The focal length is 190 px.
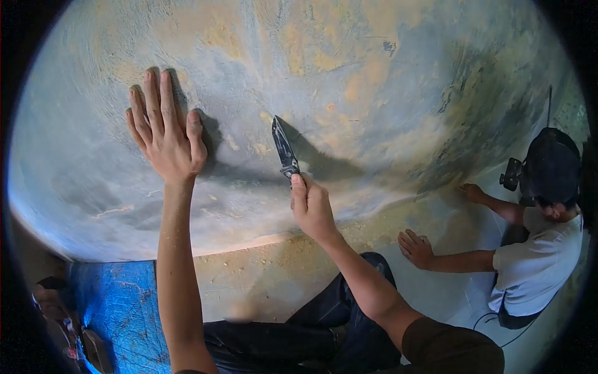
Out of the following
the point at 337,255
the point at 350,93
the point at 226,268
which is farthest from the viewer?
the point at 226,268

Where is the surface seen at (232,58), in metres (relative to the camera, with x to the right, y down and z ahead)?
(-0.078, -0.139, 0.166)

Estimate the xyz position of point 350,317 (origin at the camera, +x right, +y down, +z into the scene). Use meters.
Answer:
(0.131, 0.369, 0.429)

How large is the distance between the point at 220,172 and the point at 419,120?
392 mm

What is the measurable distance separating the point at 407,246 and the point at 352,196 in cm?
33.9

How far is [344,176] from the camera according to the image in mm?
422

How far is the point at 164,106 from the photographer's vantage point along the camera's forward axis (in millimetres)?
168

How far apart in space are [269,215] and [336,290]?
0.282 m

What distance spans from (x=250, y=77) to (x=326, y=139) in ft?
0.532

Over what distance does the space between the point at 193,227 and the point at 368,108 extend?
503 mm

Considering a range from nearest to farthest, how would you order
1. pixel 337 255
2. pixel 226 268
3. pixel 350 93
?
pixel 350 93 < pixel 337 255 < pixel 226 268

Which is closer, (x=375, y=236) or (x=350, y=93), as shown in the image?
(x=350, y=93)

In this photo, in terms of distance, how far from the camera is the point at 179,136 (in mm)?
208

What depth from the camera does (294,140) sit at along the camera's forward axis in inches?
11.67

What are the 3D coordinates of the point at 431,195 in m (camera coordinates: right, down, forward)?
(0.557, 0.045, 0.701)

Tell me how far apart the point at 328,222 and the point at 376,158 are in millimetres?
184

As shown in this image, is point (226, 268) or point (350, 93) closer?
point (350, 93)

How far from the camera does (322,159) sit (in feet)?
1.170

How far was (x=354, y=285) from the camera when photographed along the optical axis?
32.8 cm

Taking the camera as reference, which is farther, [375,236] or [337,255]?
[375,236]

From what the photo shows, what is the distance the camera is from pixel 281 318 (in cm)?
52.6

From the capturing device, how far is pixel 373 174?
1.469 ft

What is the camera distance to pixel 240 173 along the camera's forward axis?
13.02 inches
